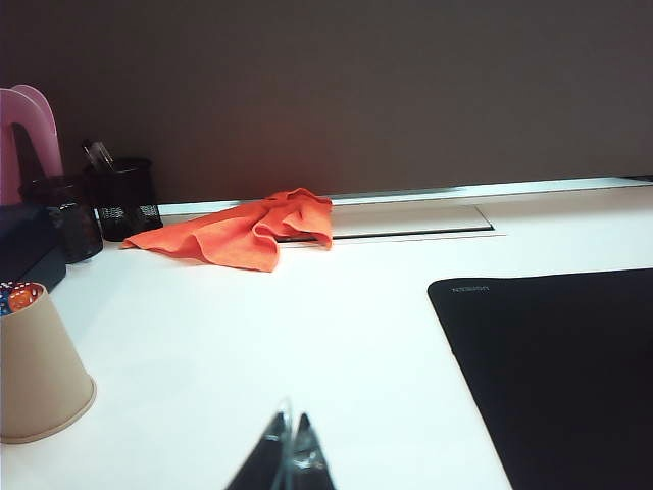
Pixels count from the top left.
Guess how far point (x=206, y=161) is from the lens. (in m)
About 0.705 m.
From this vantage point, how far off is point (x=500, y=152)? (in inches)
About 27.6 in.
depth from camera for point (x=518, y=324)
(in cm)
About 40.9 cm.
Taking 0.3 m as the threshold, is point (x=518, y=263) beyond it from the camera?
Yes.
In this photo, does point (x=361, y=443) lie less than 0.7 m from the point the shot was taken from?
Yes.
